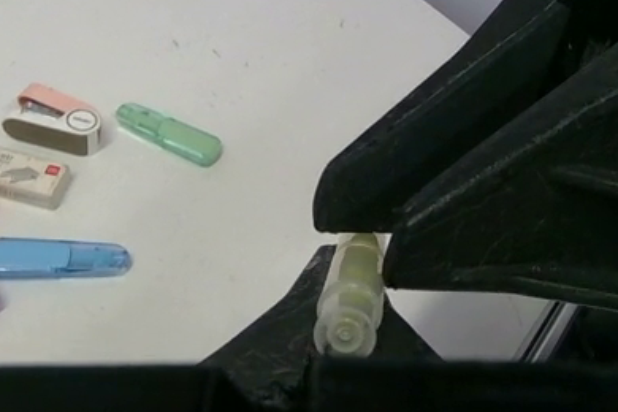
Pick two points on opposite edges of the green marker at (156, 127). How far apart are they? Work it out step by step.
Real span ≈ 8.8 cm
Edges: (118, 109), (220, 157)
Span in pixels = sqrt((220 - 118)^2 + (157 - 109)^2) = 113 px
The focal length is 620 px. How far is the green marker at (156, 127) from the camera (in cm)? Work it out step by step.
Depth = focal length * real span / span in pixels = 620 * 8.8 / 113 = 48.3 cm
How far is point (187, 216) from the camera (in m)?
0.47
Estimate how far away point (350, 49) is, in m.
0.63
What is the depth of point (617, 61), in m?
0.11
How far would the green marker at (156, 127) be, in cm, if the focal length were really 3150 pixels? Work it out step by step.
Depth = focal length * real span / span in pixels = 3150 * 8.8 / 113 = 245.3 cm
